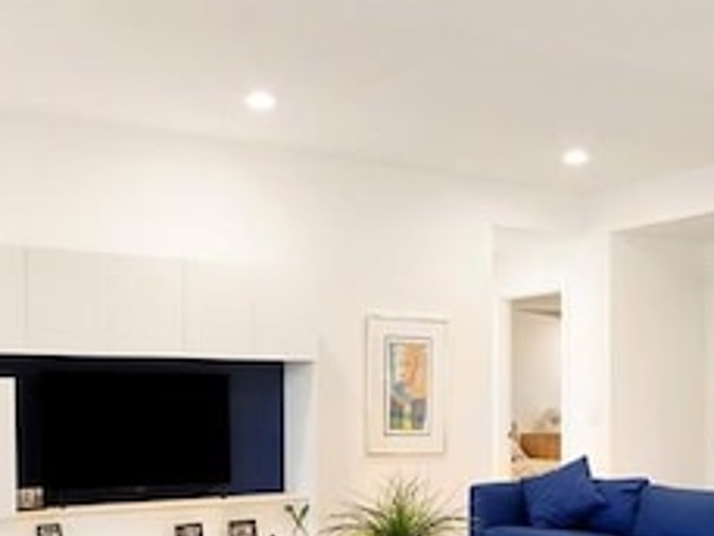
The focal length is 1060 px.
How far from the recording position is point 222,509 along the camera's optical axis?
6027mm

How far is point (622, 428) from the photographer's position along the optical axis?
304 inches

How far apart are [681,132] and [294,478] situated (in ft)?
10.2

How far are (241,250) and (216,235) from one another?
18cm

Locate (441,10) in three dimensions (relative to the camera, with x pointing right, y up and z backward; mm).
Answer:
(348, 1037, -4563)

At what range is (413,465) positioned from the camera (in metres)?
6.94

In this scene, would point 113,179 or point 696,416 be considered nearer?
point 113,179

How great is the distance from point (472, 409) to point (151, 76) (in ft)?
10.8

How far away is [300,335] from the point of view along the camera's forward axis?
248 inches

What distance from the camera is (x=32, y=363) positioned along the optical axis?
556 centimetres

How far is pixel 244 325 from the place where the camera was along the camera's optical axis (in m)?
6.11

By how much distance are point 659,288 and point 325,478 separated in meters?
3.26

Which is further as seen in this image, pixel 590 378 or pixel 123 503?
pixel 590 378

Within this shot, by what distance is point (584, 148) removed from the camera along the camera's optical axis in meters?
6.85

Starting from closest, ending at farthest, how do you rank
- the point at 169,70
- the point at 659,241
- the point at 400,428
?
the point at 169,70 → the point at 400,428 → the point at 659,241

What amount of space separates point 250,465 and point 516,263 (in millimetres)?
3753

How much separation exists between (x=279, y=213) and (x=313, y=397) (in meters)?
1.20

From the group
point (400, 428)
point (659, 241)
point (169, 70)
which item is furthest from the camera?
point (659, 241)

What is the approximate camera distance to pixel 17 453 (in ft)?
17.7

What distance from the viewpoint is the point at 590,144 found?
6771 millimetres

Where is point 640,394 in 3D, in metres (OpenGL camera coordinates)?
(2.13, -0.96, -7.90)

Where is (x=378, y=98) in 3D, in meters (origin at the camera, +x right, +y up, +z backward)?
(0.12, 0.87, -5.75)

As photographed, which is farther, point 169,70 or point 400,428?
point 400,428
